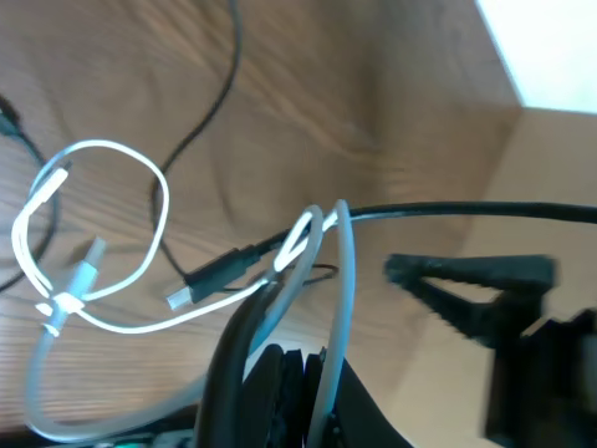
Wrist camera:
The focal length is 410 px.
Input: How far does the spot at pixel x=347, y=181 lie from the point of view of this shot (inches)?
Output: Depth: 23.0 inches.
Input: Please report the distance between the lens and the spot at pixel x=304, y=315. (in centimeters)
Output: Somewhere near 61.7 centimeters.
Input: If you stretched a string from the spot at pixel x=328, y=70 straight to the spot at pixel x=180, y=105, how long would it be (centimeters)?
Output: 19.8 centimeters
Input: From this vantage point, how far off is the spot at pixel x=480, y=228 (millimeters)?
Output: 927 millimeters or so.
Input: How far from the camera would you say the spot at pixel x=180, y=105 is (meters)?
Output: Approximately 0.381 meters.
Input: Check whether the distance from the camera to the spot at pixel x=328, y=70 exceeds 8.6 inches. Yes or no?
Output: Yes.
